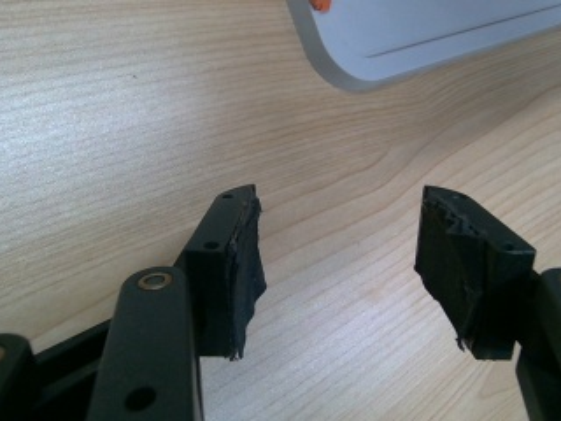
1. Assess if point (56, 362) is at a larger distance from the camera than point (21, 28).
no
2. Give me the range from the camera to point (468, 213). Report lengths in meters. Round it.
~0.08 meters
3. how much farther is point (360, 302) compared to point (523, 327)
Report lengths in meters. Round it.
~0.08 meters
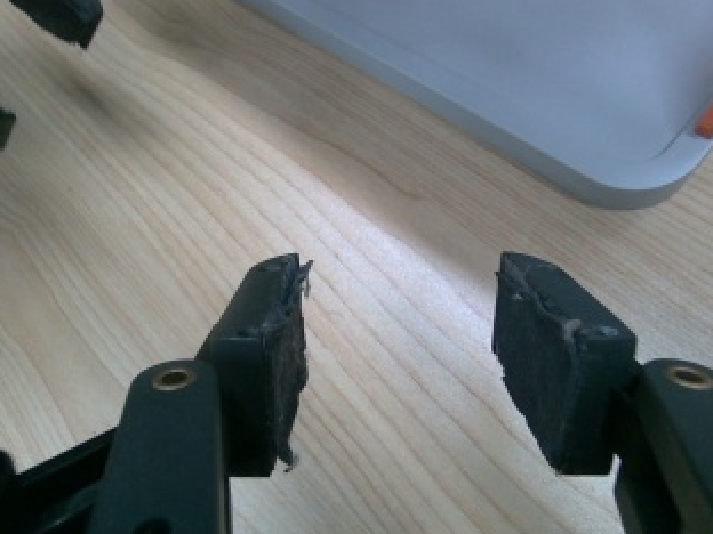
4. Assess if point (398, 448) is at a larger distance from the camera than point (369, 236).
no
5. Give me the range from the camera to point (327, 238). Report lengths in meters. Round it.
~0.17 meters
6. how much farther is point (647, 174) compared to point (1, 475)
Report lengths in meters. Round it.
~0.09 meters
